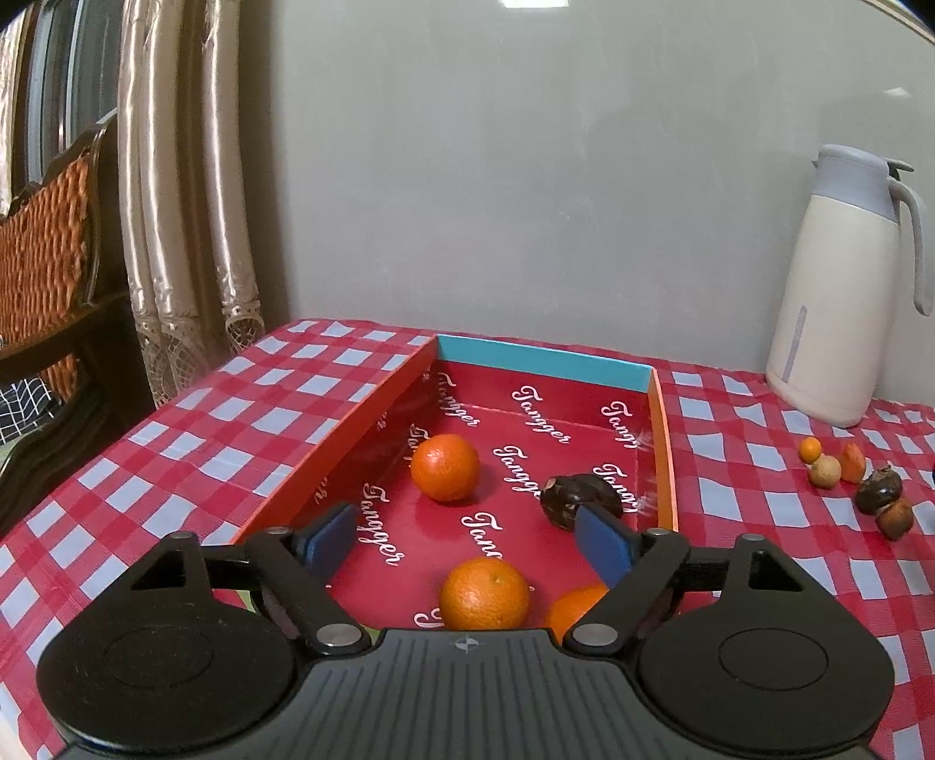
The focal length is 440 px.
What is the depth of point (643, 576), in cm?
7.7
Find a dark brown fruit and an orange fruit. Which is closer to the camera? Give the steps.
Dark brown fruit: pixel (563, 494), depth ≈ 22.0 cm
Orange fruit: pixel (485, 594), depth ≈ 16.2 cm
Compare the depths: 16.2 < 22.0
Closer to the camera: orange fruit
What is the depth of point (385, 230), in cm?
52.4
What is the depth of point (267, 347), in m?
0.463
